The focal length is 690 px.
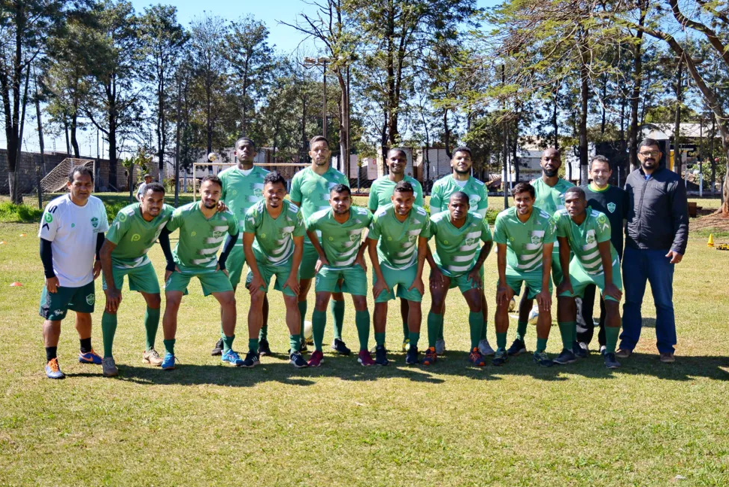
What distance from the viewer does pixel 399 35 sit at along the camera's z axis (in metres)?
31.3

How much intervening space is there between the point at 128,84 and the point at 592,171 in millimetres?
51162

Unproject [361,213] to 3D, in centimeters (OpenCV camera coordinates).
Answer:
(-4, -31, 720)

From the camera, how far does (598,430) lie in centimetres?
503

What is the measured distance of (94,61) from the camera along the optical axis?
34328 millimetres

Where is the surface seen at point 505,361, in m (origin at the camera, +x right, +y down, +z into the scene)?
(1.44, 1.20, 7.08)

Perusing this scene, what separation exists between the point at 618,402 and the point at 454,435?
162 centimetres

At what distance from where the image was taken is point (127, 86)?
175ft

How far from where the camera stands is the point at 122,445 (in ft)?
15.5

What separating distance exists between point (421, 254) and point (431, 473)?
10.6 ft

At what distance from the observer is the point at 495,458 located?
179 inches

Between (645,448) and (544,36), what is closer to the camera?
(645,448)

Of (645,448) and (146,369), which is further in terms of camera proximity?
(146,369)

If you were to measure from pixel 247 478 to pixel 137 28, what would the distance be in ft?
176

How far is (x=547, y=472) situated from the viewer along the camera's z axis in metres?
4.34

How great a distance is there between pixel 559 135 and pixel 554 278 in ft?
170

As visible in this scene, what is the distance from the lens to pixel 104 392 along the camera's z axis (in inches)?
233

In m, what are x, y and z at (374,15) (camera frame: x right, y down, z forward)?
(0.45, -10.14, 30.84)

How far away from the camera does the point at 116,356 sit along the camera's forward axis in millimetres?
7262

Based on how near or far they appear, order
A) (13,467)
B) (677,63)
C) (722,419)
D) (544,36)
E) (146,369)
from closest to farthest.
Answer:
(13,467) < (722,419) < (146,369) < (544,36) < (677,63)

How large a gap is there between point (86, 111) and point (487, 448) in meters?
53.7

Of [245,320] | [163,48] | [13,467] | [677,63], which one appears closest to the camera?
[13,467]

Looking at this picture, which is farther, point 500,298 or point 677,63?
point 677,63
